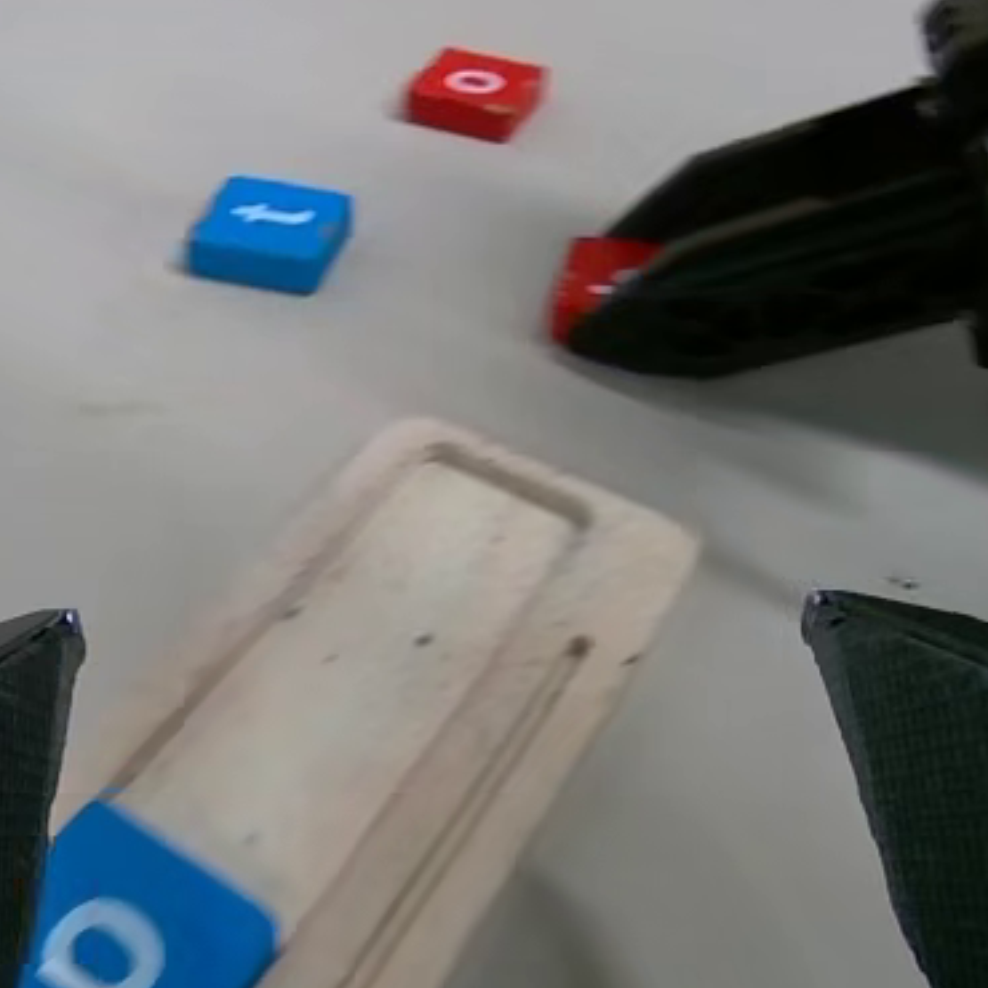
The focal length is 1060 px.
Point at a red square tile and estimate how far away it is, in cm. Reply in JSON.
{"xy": [481, 97], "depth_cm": 27.7}
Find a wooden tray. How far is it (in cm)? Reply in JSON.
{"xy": [359, 741], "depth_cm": 15.3}
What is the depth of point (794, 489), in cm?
19.1
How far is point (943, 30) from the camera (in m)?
0.175
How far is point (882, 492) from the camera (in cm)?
19.0
